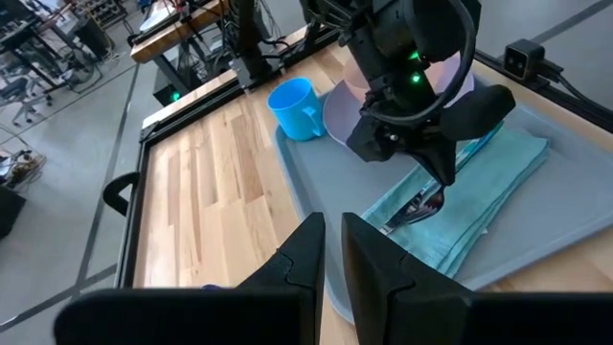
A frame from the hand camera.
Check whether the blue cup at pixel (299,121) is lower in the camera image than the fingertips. No.
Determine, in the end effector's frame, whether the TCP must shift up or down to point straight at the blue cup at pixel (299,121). Down.
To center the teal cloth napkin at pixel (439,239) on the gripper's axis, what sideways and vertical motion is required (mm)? Right by 144 millimetres, down by 142 millimetres.
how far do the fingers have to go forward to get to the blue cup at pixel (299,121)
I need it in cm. Approx. 44.6 centimetres.
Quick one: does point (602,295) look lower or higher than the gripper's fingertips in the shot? Lower.
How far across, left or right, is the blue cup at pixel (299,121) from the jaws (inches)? Left by 1.1 inches.
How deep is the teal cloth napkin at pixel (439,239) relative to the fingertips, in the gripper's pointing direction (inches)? Approx. 8.8 inches.
